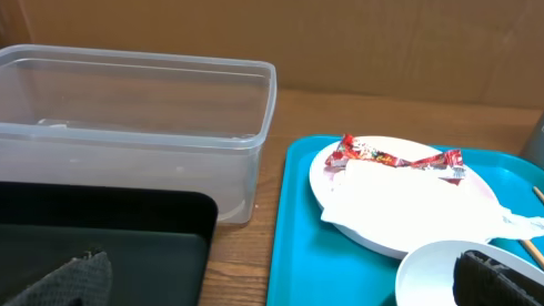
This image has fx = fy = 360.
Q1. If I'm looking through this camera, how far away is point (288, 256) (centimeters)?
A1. The camera is 30.5 cm from point (288, 256).

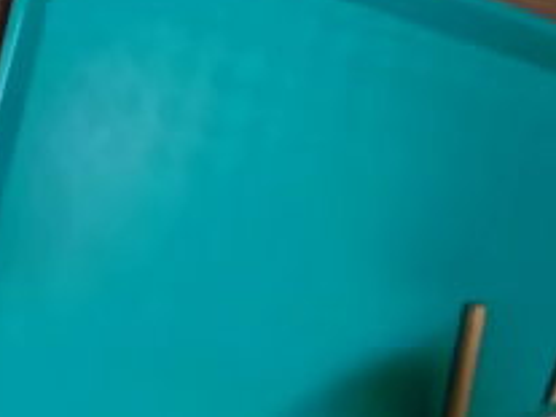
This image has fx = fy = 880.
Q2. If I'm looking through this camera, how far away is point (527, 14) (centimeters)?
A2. The camera is 39.3 cm from point (527, 14).

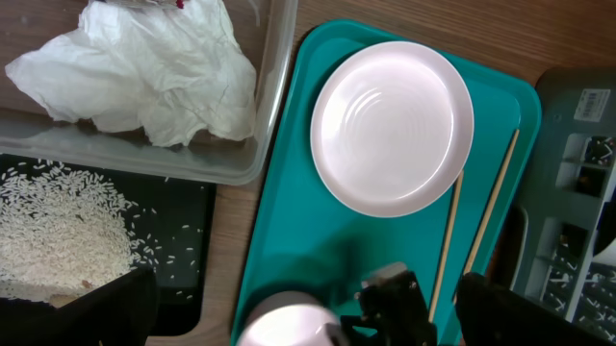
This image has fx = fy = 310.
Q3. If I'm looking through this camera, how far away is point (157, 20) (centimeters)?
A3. The camera is 27.0 cm from point (157, 20).

